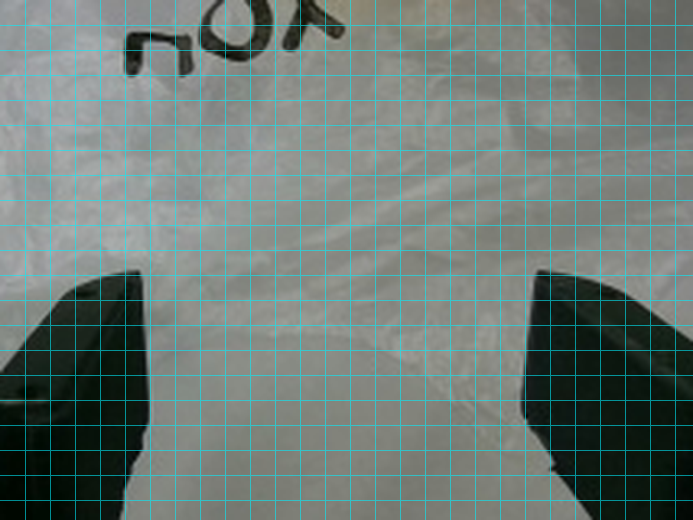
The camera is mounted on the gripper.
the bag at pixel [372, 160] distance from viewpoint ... 9.1 inches
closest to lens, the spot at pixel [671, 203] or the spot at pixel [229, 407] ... the spot at pixel [229, 407]
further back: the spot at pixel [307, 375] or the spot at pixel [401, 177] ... the spot at pixel [401, 177]
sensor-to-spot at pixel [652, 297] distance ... 8.0 inches
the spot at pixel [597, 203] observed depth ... 8.7 inches
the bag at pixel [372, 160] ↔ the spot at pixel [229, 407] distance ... 3.6 inches
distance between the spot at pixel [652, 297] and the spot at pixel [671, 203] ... 1.3 inches
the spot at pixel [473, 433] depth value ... 7.3 inches
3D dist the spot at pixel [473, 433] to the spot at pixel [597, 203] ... 3.3 inches
